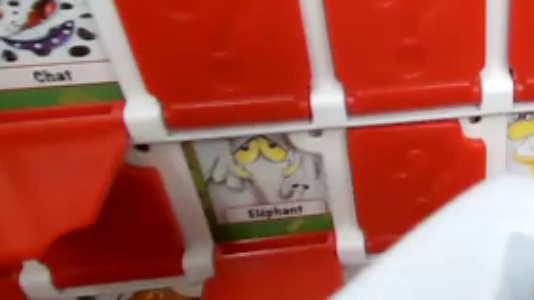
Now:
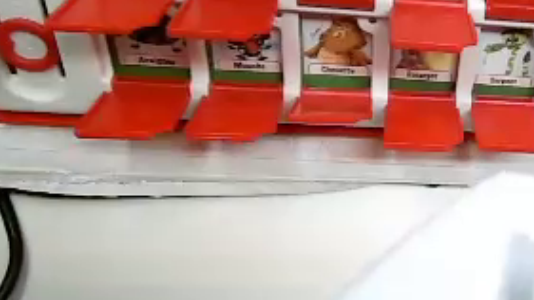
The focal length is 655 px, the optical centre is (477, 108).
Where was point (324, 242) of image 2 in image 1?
out of view
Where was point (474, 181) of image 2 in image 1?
out of view
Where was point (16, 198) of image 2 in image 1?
out of view
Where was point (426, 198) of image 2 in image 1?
out of view
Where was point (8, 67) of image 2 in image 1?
out of view
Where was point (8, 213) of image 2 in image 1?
out of view
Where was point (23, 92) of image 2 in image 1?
out of view
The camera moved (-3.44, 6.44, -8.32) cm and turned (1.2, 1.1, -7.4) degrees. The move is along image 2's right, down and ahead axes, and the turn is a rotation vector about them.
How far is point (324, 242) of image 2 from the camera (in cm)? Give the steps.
In image 1: out of view, so can't triangulate
Estimated depth ~ 26.9 cm
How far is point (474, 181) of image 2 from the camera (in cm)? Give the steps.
In image 1: out of view, so can't triangulate
Estimated depth ~ 27.4 cm
